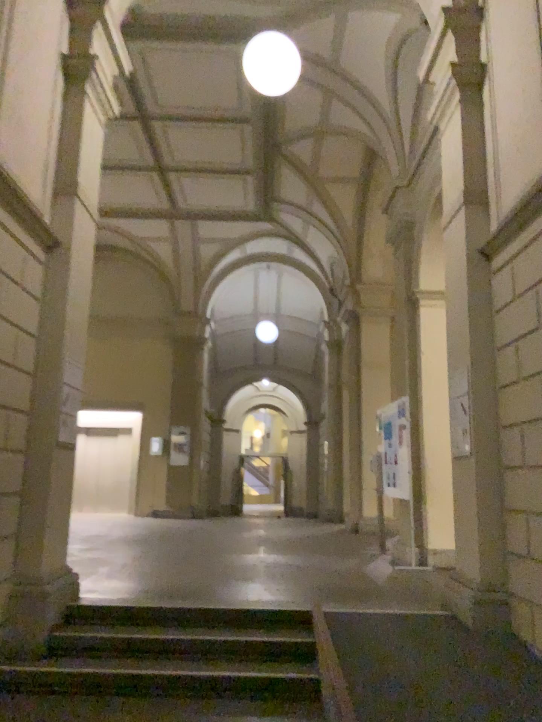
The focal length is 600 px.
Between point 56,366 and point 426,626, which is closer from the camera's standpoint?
point 426,626

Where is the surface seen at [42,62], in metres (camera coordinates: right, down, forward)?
(-1.64, -2.11, 4.36)

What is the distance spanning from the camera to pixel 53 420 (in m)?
4.39

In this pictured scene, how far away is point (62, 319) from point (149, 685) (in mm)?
2601

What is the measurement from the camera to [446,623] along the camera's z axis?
157 inches

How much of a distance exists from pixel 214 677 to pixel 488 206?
3.79 meters

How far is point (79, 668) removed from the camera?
3.80 metres

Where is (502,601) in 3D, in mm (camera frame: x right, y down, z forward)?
(1577, 1679, 4090)

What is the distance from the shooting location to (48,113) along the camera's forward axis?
4.59 m

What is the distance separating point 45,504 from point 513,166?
4.11 metres

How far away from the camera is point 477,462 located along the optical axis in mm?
4430

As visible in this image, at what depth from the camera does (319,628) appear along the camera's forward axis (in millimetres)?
3852

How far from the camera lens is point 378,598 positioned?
4.47 meters

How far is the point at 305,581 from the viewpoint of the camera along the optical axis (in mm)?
4918

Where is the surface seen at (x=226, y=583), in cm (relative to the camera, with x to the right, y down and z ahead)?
(-36, 188, 493)

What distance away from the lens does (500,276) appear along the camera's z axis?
4.34 m

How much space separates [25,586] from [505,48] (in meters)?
4.95

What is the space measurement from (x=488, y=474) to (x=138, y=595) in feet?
9.19

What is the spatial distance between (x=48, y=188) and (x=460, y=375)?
354 cm
